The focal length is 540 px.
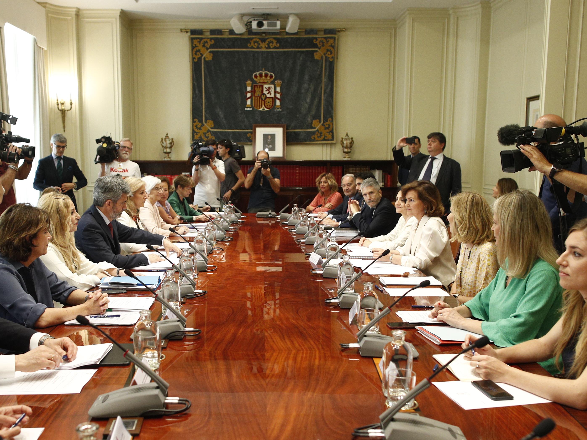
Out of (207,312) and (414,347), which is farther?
(207,312)

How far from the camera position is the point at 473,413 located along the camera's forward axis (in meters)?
1.33

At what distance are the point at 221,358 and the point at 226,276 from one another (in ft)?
4.04

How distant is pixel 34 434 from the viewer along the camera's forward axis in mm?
1196

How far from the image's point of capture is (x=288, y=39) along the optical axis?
7.93 m

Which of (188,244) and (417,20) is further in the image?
(417,20)

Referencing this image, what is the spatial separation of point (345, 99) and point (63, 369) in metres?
7.06

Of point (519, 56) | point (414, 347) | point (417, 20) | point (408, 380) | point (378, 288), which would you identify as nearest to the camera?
point (408, 380)

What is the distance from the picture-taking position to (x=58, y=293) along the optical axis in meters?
2.47

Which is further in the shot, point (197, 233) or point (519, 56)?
point (519, 56)

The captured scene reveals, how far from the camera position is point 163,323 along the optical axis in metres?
1.85

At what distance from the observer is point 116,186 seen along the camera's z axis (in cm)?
348

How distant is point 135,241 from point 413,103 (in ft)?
15.5

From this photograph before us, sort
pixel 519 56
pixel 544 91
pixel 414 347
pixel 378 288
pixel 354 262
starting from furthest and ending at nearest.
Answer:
pixel 519 56 > pixel 544 91 > pixel 354 262 > pixel 378 288 > pixel 414 347

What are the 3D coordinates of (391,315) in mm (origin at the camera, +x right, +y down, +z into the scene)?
(396, 388, 2191)

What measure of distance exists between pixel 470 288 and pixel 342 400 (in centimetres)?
158

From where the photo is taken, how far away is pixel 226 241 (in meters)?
4.20

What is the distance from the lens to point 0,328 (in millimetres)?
1851

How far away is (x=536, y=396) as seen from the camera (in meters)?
1.42

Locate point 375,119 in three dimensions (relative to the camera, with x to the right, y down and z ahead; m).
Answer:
(1.23, -1.52, 8.14)

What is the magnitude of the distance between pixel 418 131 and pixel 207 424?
6.76 metres

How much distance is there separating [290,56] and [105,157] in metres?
3.26

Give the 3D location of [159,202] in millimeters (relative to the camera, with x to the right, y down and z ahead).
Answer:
(-1343, -173, 5379)
